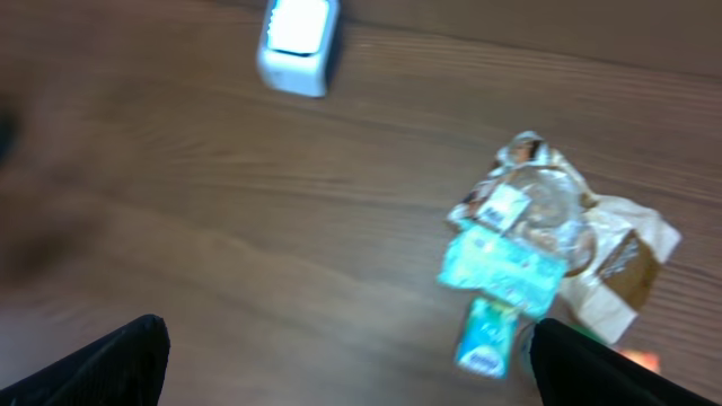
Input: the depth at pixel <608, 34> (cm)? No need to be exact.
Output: 50 cm
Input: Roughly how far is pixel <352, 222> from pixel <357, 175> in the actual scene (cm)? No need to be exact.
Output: 7 cm
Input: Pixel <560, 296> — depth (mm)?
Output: 418 mm
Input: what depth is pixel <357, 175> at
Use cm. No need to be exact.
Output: 50 cm
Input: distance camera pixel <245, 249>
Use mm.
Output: 495 mm
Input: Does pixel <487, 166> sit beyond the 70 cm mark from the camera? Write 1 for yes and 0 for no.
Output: 0
